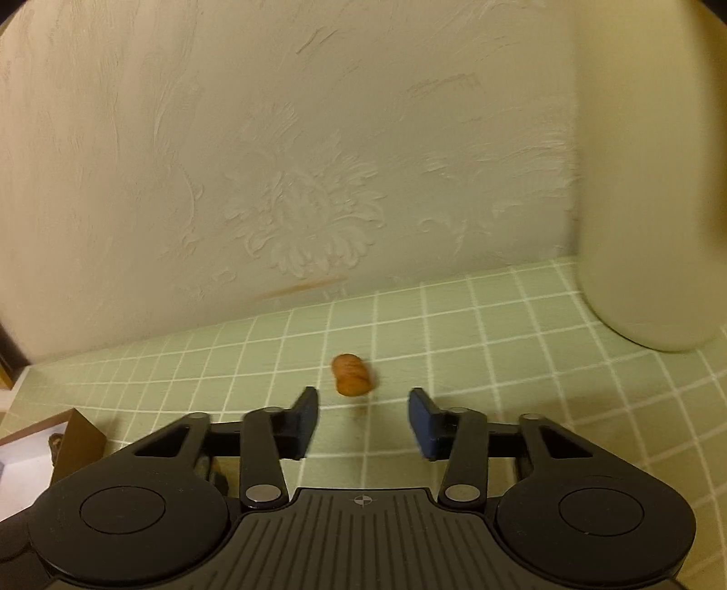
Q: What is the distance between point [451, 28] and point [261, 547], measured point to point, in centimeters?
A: Roughly 26.3 centimeters.
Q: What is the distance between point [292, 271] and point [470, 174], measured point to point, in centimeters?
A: Roughly 16.8 centimeters.
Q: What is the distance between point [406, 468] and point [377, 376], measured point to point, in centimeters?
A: Roughly 6.5 centimeters.
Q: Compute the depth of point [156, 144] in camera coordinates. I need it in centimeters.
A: Looks like 22.4 centimeters.
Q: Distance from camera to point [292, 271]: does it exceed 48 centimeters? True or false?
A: False
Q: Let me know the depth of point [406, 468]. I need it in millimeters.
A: Looks like 154 millimeters.
